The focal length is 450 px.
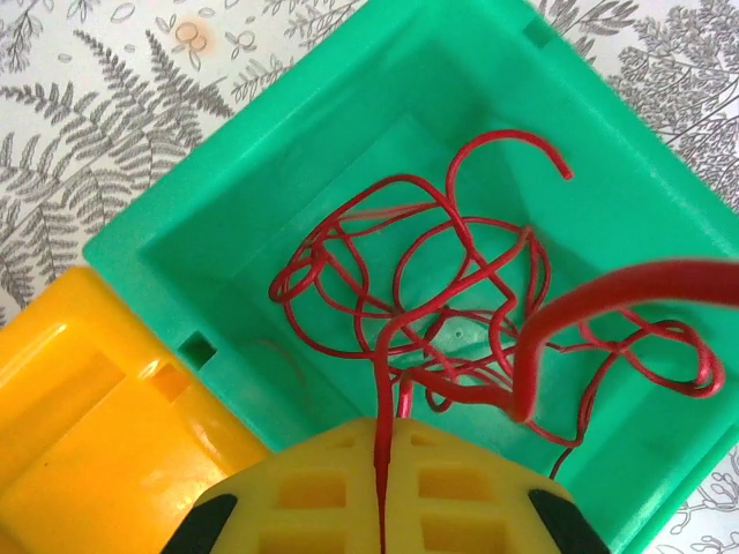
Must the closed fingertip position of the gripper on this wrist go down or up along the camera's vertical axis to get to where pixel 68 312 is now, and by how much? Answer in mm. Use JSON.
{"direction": "up", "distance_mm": 27}

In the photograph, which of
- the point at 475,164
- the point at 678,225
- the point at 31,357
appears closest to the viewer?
the point at 31,357

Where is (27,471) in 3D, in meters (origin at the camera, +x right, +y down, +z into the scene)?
(-0.125, 0.070, 0.160)

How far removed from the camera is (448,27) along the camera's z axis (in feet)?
0.38

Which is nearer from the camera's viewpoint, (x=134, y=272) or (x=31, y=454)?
(x=134, y=272)

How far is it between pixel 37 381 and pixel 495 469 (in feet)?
0.33

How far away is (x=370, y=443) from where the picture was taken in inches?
3.11

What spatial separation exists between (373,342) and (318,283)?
31 millimetres

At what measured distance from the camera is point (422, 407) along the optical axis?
0.17 meters

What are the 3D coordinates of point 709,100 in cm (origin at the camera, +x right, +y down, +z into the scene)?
(14.9, -7.8, 19.7)

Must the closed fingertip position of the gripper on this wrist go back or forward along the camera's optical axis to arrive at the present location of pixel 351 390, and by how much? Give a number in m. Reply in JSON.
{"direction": "forward", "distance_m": 0.079}

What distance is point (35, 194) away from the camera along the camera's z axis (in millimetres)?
175

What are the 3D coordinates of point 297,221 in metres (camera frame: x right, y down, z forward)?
(-0.030, -0.022, 0.175)

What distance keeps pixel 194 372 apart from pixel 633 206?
0.396ft

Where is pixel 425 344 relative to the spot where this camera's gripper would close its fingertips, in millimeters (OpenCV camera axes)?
(18, -9, 77)

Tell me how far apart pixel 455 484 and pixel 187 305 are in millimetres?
67

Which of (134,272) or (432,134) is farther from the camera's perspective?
(432,134)

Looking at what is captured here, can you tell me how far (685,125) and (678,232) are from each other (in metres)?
0.11

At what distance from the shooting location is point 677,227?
118 millimetres

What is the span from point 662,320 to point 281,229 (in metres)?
0.14

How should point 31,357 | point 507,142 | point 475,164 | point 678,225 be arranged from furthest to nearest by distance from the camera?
point 475,164 → point 507,142 → point 678,225 → point 31,357

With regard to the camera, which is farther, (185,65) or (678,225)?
(185,65)

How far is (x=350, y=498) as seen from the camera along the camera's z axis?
0.06 m

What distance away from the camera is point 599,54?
0.20m

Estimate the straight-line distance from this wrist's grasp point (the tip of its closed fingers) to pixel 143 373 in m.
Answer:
0.06

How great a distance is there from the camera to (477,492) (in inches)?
2.76

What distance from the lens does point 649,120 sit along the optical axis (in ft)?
0.64
